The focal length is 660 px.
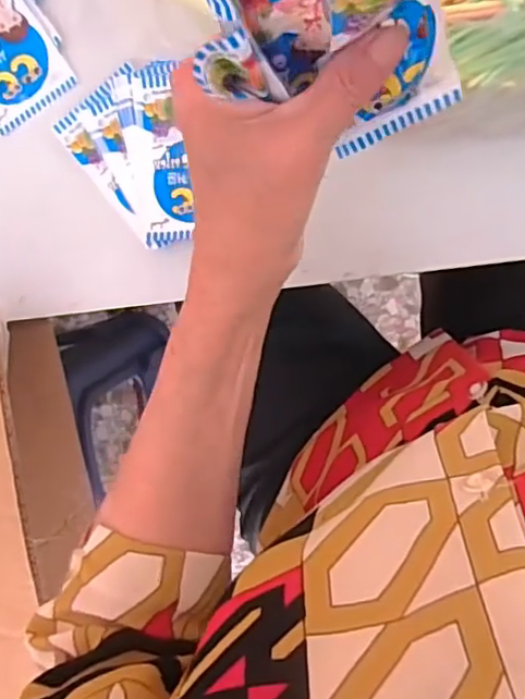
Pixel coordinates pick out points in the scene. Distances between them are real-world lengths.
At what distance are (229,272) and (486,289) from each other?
0.355 metres

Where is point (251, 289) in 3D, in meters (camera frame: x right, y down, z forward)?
(-0.005, -0.026, 0.274)

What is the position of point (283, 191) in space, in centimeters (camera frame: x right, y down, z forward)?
(0.8, -6.2, 25.2)

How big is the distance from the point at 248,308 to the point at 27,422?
388 millimetres

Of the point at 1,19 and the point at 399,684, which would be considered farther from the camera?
the point at 1,19

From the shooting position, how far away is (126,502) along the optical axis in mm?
311

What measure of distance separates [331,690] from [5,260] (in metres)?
0.341

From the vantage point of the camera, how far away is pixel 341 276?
41.5cm

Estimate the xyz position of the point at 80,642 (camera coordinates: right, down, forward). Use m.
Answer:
(-0.083, 0.133, 0.307)

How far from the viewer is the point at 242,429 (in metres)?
0.321

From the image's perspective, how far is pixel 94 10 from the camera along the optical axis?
39.7 cm

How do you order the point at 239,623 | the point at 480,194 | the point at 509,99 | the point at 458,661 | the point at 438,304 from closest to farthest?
the point at 458,661 < the point at 239,623 < the point at 509,99 < the point at 480,194 < the point at 438,304

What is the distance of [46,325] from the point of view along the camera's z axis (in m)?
0.680

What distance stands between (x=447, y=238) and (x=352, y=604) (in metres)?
0.244

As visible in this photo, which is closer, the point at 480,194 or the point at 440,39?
the point at 440,39

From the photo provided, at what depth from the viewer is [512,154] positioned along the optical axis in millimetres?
383

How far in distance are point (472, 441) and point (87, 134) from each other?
0.991ft

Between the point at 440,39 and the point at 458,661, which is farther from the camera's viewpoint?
the point at 440,39

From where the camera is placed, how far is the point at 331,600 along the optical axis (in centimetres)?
24.4

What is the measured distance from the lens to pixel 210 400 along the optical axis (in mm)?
295

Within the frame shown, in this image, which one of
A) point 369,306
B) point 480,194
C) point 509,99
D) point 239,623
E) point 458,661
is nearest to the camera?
point 458,661

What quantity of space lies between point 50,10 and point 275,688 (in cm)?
41.0

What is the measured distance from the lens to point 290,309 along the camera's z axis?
55.6cm
